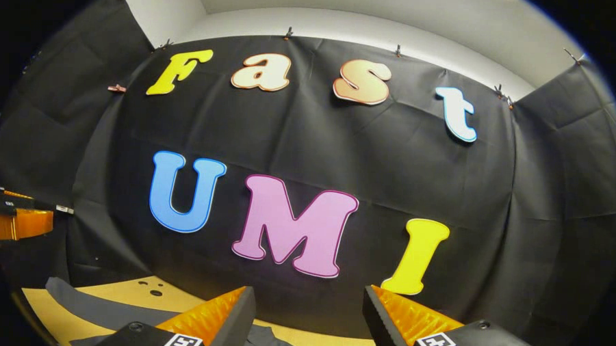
Question: Not the pixel distance, the real one: how far is point (308, 201) from point (290, 336)?
Answer: Approx. 55.8 cm.

Question: Can you tell how far point (289, 126) is from the camera?
Answer: Approx. 71.7 cm.

Question: Estimate how far from the lens point (413, 160) is.
Answer: Approx. 65.4 cm.

Question: What's the camera's distance to point (290, 336)?
Answer: Approx. 56.2 cm.

Question: Check: point (390, 189) nearer than 100 cm to camera?
Answer: Yes.

